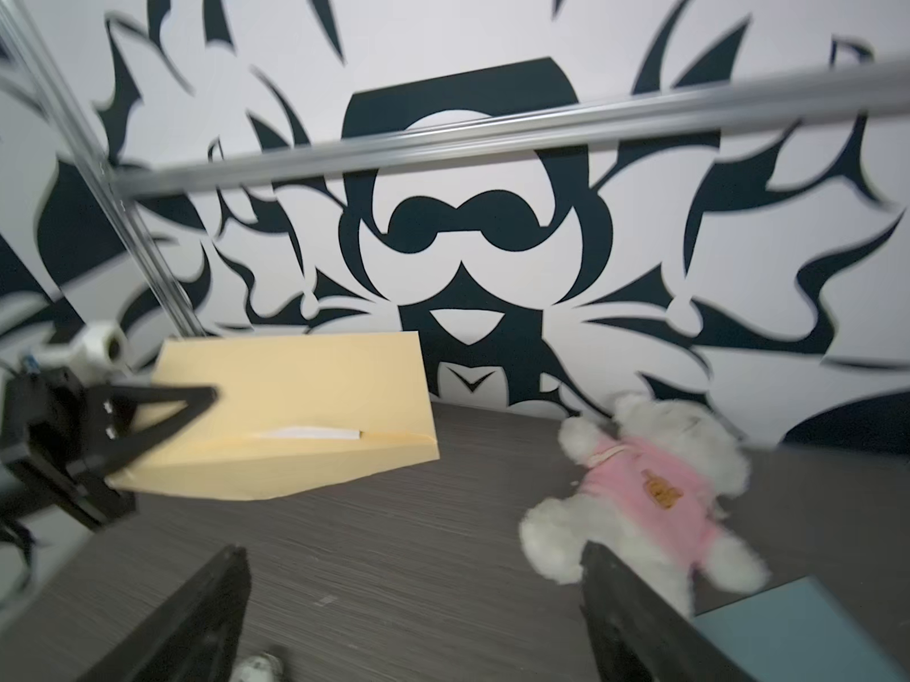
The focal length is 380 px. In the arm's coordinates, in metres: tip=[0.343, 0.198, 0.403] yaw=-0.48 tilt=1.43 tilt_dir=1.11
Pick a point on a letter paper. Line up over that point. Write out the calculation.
Letter paper: at (309, 434)
Going straight down, the gripper lands: below the image
Error right in the image ≈ -0.092 m
Error up in the image ≈ 0.127 m
Image right, in the arm's axes = (cos(yaw), sin(yaw)) = (cos(-0.48), sin(-0.48)) = (0.887, -0.462)
Image up, in the arm's axes = (-sin(yaw), cos(yaw)) = (0.462, 0.887)
Move = error right × image right + error up × image up = -0.092 × (0.887, -0.462) + 0.127 × (0.462, 0.887) = (-0.023, 0.155) m
Target = tip + move = (0.343, 0.198) + (-0.023, 0.155) = (0.320, 0.353) m
Length of the move = √((-0.023)² + 0.155²) = 0.157 m
Lined up to begin with (within 0.02 m)? 0.157 ≥ 0.02, so no
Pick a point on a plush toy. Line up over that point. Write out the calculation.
Plush toy: at (651, 490)
Going straight down, the gripper lands: below the image
Error right in the image ≈ 0.197 m
Error up in the image ≈ 0.205 m
Image right, in the arm's axes = (cos(yaw), sin(yaw)) = (cos(-0.48), sin(-0.48)) = (0.887, -0.462)
Image up, in the arm's axes = (-sin(yaw), cos(yaw)) = (0.462, 0.887)
Move = error right × image right + error up × image up = 0.197 × (0.887, -0.462) + 0.205 × (0.462, 0.887) = (0.269, 0.091) m
Target = tip + move = (0.343, 0.198) + (0.269, 0.091) = (0.612, 0.289) m
Length of the move = √(0.269² + 0.091²) = 0.284 m
Lined up to begin with (within 0.02 m)? 0.284 ≥ 0.02, so no
